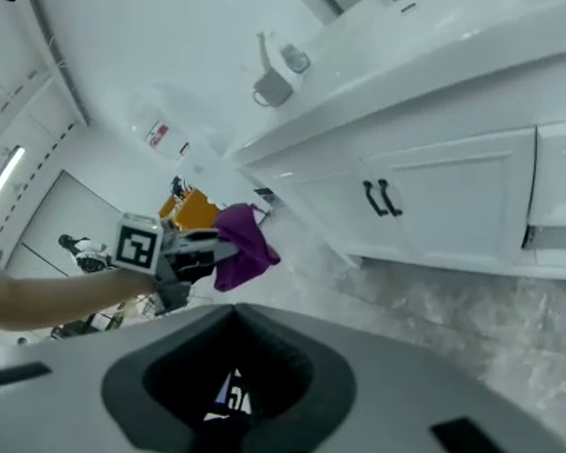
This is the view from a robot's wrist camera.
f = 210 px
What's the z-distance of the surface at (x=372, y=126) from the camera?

about 31 centimetres

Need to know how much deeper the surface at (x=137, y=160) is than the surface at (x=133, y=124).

about 199 centimetres

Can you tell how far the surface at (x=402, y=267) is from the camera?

about 86 centimetres

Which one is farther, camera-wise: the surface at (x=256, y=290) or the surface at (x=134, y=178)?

the surface at (x=134, y=178)

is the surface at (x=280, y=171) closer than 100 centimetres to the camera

yep

